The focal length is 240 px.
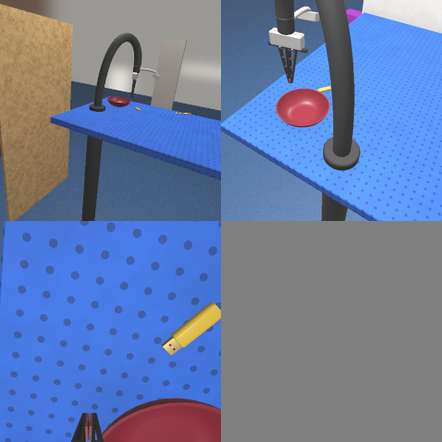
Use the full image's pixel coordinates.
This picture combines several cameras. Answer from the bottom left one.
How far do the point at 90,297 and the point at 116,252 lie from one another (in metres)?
0.040

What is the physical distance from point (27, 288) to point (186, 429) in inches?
7.71

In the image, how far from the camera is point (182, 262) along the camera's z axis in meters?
0.181

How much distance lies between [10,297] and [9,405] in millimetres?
106

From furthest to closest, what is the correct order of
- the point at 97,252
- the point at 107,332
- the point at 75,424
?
the point at 75,424 > the point at 107,332 > the point at 97,252

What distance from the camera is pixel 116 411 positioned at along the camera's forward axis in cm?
22.8

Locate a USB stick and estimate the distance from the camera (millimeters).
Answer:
[193, 328], 190 millimeters

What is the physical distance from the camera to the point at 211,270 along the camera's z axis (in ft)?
0.604

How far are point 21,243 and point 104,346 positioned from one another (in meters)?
0.104

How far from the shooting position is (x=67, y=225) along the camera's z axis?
0.556 feet

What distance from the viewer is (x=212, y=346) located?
20.6cm

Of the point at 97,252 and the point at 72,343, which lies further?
the point at 72,343

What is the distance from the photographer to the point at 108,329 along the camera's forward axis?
0.650 feet

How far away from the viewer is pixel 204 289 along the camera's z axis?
0.189 m

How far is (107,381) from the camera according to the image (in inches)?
8.49

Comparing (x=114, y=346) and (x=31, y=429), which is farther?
(x=31, y=429)

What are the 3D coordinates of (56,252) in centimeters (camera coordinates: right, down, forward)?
(-4.0, -5.9, 17.6)

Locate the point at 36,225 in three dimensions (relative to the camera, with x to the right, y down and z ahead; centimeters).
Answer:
(-5.3, -7.6, 16.9)
